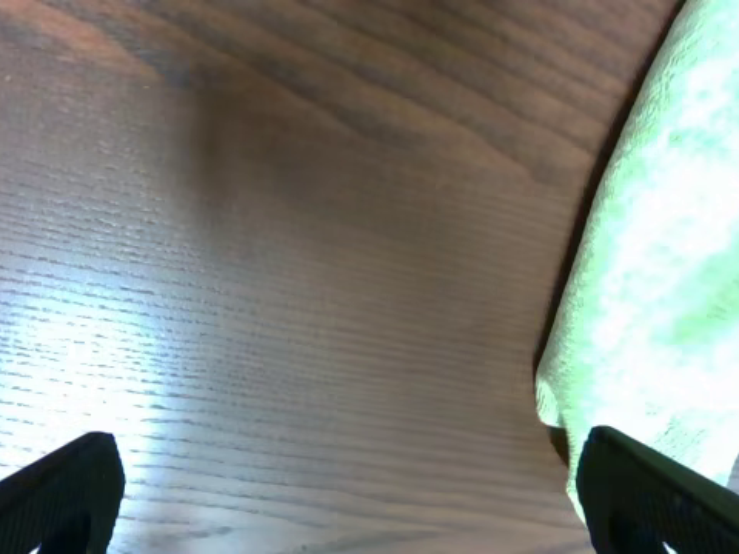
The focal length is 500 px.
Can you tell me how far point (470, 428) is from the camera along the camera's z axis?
250 mm

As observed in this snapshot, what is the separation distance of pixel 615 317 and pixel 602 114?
94 millimetres

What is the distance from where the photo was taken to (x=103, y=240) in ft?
0.599

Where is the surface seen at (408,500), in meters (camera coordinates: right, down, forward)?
(0.019, 0.111, 0.248)

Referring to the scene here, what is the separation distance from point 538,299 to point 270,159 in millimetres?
143

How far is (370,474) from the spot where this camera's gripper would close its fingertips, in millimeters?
156

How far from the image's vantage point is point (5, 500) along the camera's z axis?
6.6 cm

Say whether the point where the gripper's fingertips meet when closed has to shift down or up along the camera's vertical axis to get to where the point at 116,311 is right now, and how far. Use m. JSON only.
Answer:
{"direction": "up", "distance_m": 0.020}

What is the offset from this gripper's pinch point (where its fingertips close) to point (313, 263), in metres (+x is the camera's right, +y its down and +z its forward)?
(-0.017, -0.039, 0.114)

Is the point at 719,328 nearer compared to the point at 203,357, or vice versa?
the point at 203,357

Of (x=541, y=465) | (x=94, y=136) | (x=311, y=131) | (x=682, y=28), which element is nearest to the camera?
(x=94, y=136)

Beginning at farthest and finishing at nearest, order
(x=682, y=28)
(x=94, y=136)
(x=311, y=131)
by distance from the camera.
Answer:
1. (x=682, y=28)
2. (x=311, y=131)
3. (x=94, y=136)

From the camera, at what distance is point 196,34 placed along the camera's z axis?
0.585ft

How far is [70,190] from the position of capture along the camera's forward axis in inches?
6.90

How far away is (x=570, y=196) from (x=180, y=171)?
0.174 m

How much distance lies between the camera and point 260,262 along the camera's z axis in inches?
7.96

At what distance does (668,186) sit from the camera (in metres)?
0.226

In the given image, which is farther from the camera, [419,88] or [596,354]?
[596,354]

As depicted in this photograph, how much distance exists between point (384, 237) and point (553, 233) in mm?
85

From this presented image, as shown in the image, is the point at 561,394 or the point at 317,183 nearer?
the point at 317,183

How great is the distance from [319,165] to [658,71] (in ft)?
0.506

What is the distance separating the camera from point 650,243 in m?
0.229

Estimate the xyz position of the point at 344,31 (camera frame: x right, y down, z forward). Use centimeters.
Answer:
(-1.0, -9.6, 19.4)

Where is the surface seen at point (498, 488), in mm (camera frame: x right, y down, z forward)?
(67, 110, 263)

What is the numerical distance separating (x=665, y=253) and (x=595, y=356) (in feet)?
0.185

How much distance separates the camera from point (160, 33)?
6.87 inches

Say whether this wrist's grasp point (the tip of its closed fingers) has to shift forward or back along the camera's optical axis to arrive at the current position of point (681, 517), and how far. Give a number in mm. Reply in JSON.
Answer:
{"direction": "back", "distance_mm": 32}
